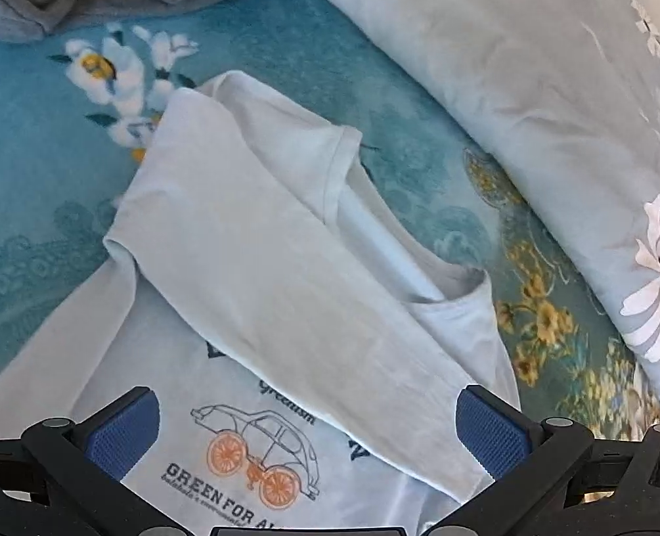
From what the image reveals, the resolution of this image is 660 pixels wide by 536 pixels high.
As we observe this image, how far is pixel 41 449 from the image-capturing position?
78mm

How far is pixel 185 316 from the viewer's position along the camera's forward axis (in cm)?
27.0

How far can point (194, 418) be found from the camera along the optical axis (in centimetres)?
26.3

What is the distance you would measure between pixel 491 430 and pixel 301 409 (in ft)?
0.660

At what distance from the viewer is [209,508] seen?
0.837ft

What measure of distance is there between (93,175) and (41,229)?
0.152 ft

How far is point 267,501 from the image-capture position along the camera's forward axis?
27.7cm

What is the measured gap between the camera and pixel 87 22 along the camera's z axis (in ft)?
0.910

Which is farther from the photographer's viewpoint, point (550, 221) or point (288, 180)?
point (550, 221)

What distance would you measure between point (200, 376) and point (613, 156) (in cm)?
48.7

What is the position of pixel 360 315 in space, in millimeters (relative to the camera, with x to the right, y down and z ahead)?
(21, 33, 338)

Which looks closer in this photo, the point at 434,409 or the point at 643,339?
the point at 434,409

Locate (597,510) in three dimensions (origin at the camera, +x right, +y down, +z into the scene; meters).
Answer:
(0.042, 0.037, 0.062)

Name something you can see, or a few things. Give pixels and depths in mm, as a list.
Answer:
- pale flowered pillow [545,62]: 462 mm

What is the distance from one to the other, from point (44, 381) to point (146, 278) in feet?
0.269

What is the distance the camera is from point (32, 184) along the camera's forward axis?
24.4 centimetres

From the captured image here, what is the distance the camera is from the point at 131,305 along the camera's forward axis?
0.253 meters

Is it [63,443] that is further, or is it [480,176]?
[480,176]
